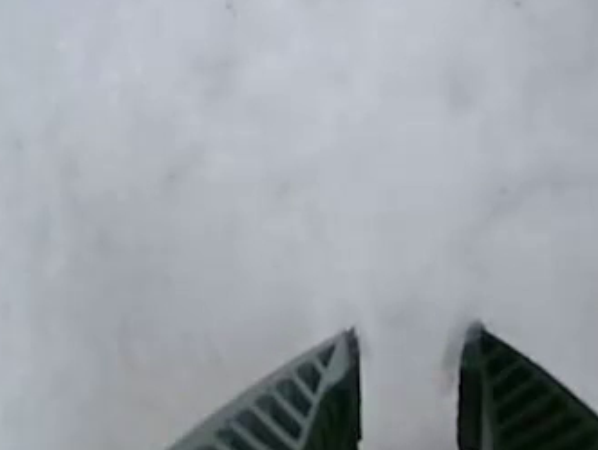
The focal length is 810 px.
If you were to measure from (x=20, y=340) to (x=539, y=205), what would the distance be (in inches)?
4.70

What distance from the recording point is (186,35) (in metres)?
0.18

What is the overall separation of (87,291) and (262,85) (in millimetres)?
59

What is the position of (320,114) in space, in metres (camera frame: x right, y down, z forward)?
(0.004, -0.022, 0.166)

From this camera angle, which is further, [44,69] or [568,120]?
[44,69]

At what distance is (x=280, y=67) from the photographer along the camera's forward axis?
17.2cm

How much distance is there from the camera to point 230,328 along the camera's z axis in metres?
0.17

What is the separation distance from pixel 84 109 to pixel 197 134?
32 millimetres

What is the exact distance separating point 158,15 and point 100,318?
0.225 ft

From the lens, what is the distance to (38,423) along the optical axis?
0.610ft

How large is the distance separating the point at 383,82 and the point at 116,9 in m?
0.07

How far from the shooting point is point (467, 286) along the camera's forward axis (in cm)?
14.5

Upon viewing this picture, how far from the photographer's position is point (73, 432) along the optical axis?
181mm

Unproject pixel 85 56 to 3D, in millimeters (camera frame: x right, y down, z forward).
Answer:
(-49, -39, 198)

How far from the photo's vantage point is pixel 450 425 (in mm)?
142

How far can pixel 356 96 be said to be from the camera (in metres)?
0.16

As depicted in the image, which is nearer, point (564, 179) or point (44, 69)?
point (564, 179)

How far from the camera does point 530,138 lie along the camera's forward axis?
0.14m

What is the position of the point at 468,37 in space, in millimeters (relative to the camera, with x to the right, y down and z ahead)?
(32, -36, 153)

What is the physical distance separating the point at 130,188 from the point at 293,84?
0.04 metres
